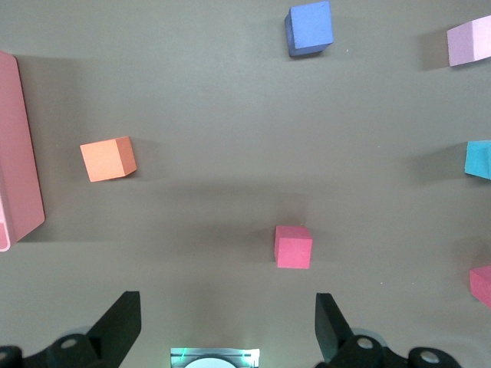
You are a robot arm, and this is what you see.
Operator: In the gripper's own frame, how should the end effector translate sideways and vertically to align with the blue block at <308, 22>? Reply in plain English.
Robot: In the gripper frame, pointing the fingers straight at the blue block at <308, 22> calls for a shift of 10 centimetres right and 28 centimetres up.
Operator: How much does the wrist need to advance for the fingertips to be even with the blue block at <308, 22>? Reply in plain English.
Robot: The remaining forward travel before the fingers are even with the blue block at <308, 22> is 30 centimetres.
